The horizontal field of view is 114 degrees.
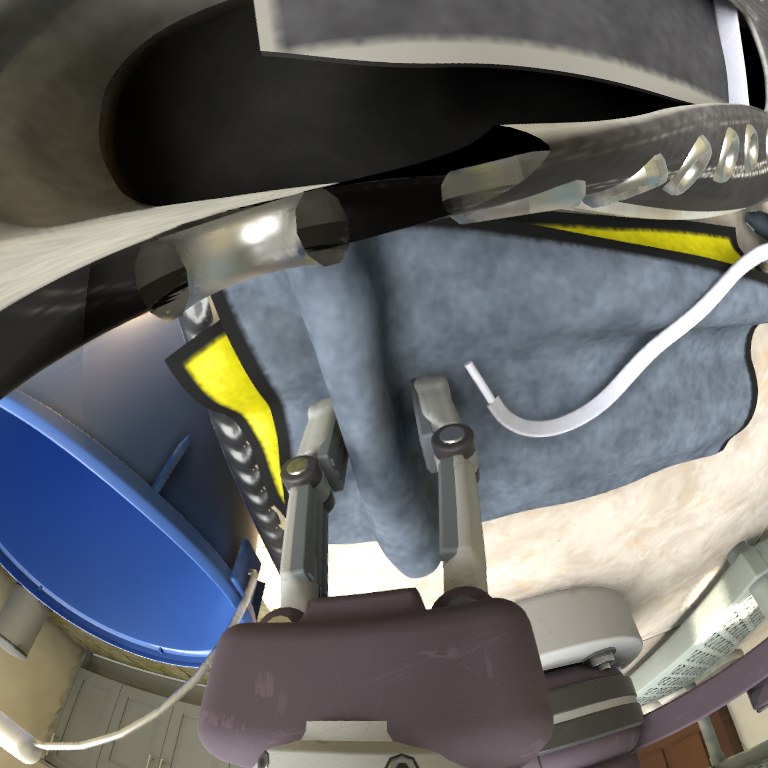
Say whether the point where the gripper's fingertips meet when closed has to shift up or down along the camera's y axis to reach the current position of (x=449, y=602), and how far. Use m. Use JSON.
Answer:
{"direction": "down", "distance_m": 0.022}

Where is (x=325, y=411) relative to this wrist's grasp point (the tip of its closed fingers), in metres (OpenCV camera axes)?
(-0.019, -0.006, 0.002)

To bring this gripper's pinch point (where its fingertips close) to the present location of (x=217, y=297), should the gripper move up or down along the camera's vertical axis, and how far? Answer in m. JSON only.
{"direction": "up", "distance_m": 0.044}

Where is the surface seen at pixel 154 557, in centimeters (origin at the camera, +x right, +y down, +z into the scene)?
(-24.1, 18.2, 32.5)

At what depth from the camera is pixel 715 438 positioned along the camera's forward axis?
0.13 meters

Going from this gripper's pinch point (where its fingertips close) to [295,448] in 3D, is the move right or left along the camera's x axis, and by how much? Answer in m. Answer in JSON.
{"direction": "left", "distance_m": 0.034}

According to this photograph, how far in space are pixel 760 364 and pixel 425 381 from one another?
0.19 meters

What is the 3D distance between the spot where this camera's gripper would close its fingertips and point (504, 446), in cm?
5.1

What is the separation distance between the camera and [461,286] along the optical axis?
0.380 ft

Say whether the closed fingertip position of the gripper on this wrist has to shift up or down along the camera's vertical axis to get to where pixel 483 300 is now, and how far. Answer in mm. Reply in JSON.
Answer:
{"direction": "up", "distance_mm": 41}

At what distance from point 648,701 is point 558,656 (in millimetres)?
535

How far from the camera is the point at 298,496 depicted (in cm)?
9.7

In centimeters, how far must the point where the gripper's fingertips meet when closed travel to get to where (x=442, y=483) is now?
4.4

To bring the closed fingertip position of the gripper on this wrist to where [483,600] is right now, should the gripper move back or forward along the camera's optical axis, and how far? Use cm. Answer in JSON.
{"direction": "back", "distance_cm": 7.7}

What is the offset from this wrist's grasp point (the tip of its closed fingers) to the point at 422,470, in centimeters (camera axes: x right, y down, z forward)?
(1.7, 2.0, 2.4)

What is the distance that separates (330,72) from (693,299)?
13.3 centimetres

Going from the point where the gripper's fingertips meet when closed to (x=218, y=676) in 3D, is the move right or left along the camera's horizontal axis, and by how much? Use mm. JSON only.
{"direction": "left", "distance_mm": 25}

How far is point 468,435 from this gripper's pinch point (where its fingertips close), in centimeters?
3.7

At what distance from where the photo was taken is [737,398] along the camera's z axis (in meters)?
0.13

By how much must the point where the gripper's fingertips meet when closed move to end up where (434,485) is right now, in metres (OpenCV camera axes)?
(0.023, 0.028, 0.030)
